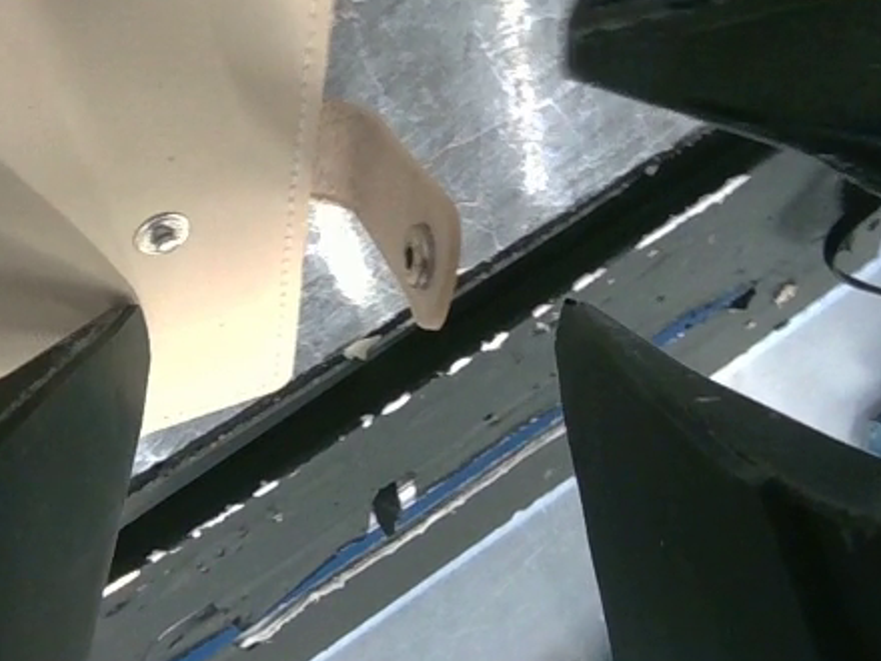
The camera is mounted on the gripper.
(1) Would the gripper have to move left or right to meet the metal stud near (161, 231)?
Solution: Left.
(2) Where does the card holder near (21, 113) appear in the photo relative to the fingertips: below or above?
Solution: Above.
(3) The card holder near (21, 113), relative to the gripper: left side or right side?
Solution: Left.
